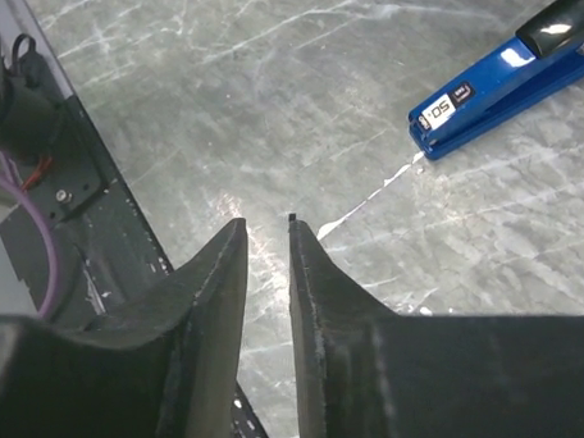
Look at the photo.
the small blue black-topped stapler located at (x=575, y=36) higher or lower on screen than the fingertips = higher
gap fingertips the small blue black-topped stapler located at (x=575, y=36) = 25cm
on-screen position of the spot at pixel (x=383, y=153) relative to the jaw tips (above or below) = above
